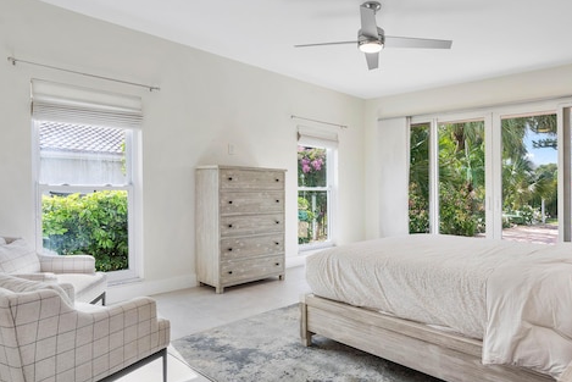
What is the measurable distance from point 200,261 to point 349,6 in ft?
9.81

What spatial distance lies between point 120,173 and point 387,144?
3.95 m

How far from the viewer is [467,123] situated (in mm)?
5453

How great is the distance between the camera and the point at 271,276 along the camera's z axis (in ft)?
15.5

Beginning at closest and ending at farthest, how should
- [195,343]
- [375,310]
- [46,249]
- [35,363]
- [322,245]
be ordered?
[35,363] → [375,310] → [195,343] → [46,249] → [322,245]

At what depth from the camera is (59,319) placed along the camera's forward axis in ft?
5.45

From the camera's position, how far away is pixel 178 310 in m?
3.64

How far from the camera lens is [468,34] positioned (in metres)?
3.70

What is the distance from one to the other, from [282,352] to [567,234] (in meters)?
3.99

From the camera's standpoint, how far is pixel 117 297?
3.90 m

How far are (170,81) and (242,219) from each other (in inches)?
64.5

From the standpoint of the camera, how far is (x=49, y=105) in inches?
140

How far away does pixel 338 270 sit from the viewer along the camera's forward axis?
2.57 meters

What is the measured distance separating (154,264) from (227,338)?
62.3 inches

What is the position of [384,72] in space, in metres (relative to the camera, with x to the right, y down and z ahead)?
(1.31, -1.55, 5.05)

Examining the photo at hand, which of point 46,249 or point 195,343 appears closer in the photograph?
point 195,343

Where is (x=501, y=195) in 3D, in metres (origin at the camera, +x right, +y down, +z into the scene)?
(2.96, 0.07, 5.08)

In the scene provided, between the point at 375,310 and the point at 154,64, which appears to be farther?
the point at 154,64

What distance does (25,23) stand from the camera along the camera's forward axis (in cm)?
345

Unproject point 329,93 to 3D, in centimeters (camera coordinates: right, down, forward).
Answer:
(69, -150, 599)

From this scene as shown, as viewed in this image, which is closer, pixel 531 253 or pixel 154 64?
pixel 531 253

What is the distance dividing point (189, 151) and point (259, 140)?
0.99 meters

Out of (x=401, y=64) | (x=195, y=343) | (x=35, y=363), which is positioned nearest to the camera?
(x=35, y=363)
